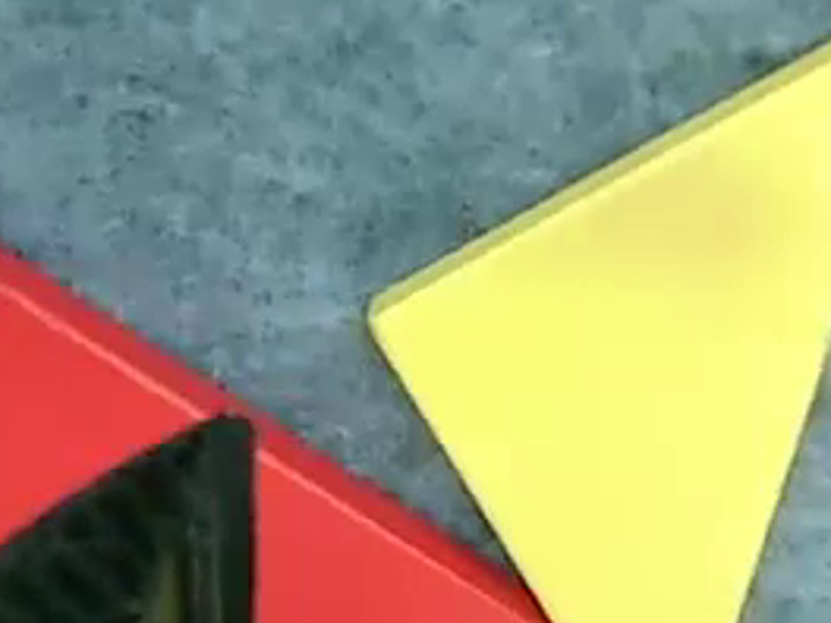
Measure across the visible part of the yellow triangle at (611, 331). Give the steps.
True size ≈ 4.4 cm
Edge pixels: (427, 269), (809, 399)
Size in the image = √((809 − 427)² + (399 − 269)²) = 404 px
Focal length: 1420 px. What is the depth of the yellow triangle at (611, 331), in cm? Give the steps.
Distance = focal length × true size ÷ size in the image = 1420 × 4.4 ÷ 404 = 15.5 cm
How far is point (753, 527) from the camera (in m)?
0.158
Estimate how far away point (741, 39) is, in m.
0.153
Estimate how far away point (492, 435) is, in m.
0.158
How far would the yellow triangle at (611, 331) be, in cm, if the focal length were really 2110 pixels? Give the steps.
Distance = focal length × true size ÷ size in the image = 2110 × 4.4 ÷ 404 = 23.0 cm
